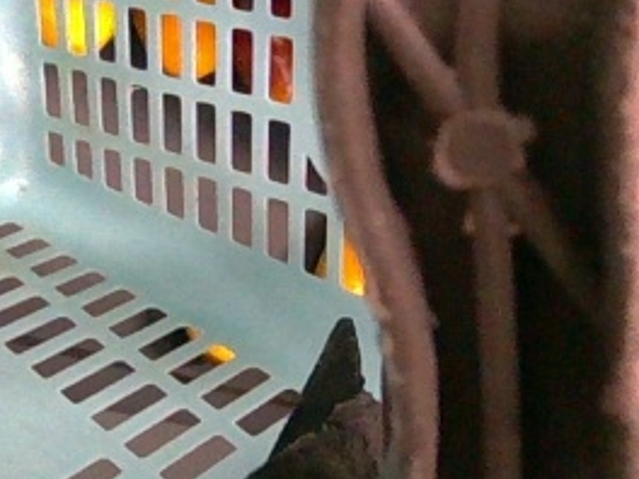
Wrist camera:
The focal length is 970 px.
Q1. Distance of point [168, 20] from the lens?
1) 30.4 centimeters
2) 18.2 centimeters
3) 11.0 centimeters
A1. 1) 30.4 centimeters

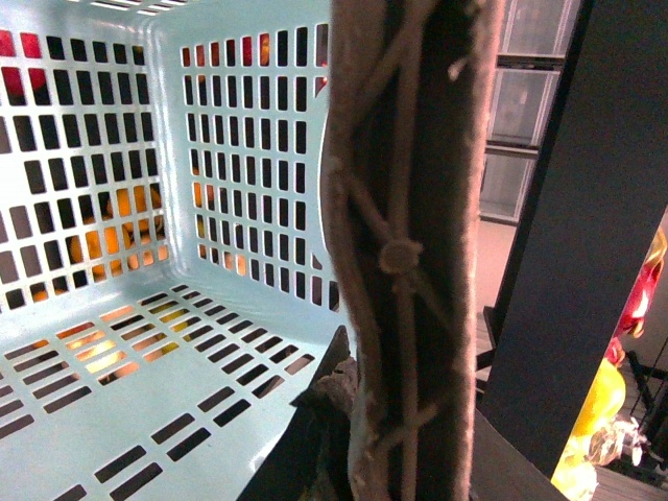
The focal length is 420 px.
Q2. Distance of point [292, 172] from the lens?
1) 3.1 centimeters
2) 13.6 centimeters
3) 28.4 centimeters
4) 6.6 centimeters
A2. 3) 28.4 centimeters

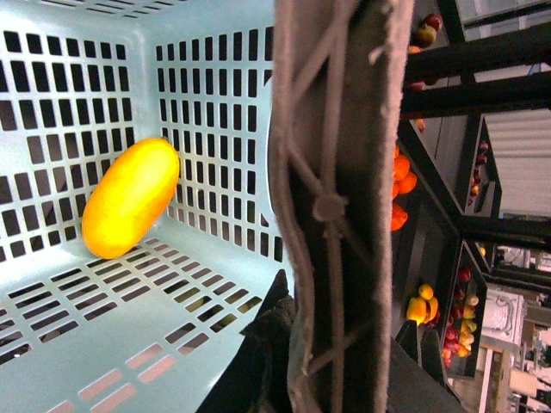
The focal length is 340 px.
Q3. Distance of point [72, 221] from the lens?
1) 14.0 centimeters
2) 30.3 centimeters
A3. 2) 30.3 centimeters

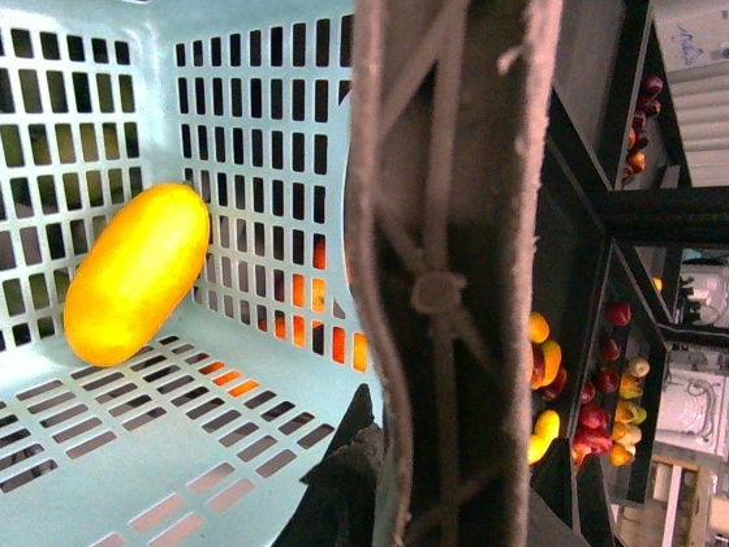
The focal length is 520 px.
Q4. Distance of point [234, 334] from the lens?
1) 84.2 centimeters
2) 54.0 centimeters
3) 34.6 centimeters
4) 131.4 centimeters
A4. 3) 34.6 centimeters

